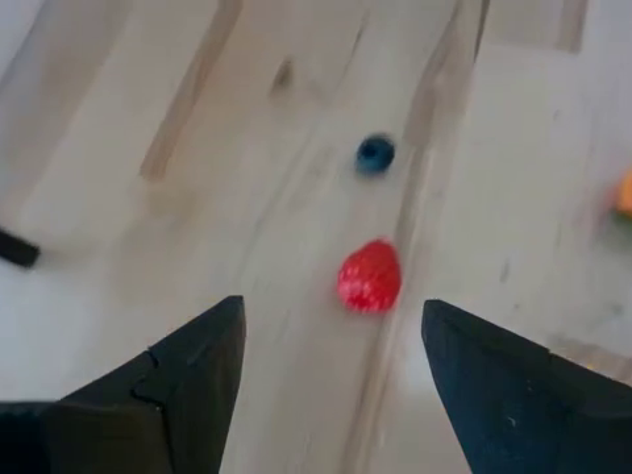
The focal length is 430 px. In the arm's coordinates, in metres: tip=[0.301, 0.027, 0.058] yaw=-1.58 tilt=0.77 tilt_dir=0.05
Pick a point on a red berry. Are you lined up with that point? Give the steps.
Red berry: pixel (370, 278)
Where the gripper would land if lowered vertically: (332, 350)
Gap right in the picture ~ 0.014 m
Gap up in the picture ~ 0.021 m
Picture right, in the arm's axes = (cos(yaw), sin(yaw)) = (cos(-1.58), sin(-1.58)) = (-0.009, -1.000)
Picture up, in the arm's axes = (-sin(yaw), cos(yaw)) = (1.000, -0.009)
Move = gap right * picture right + gap up * picture up = 0.014 * (-0.009, -1.000) + 0.021 * (1.000, -0.009) = (0.021, -0.014) m
Target = tip + move = (0.301, 0.027) + (0.021, -0.014) = (0.322, 0.013) m
Distance to move = sqrt(0.021**2 + (-0.014)**2) = 0.025 m
Lined up (within 0.02 m)? 0.025 >= 0.02, so no
